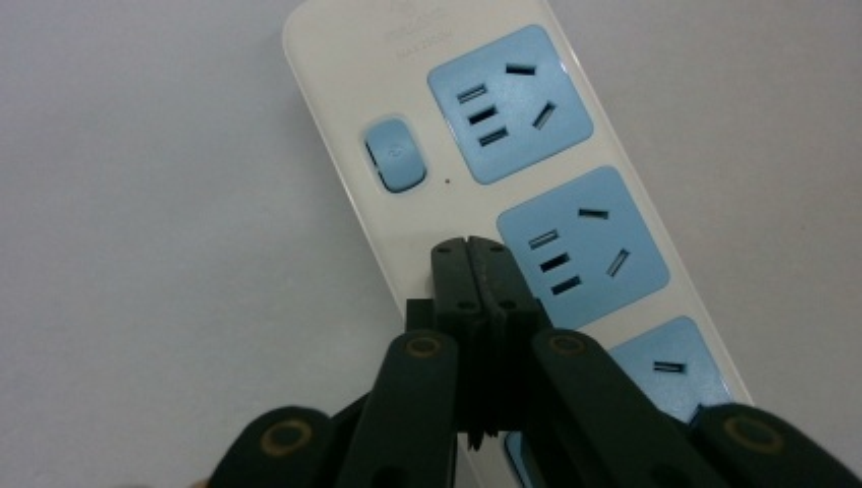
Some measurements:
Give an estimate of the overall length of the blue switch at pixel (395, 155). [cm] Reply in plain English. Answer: In the real world, the longest dimension of the blue switch at pixel (395, 155) is about 1.8 cm.
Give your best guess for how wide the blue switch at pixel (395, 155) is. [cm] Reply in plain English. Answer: The real width of the blue switch at pixel (395, 155) is roughly 1.2 cm.
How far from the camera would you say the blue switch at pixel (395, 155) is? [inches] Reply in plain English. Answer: The blue switch at pixel (395, 155) sits 4.5 in from the camera.
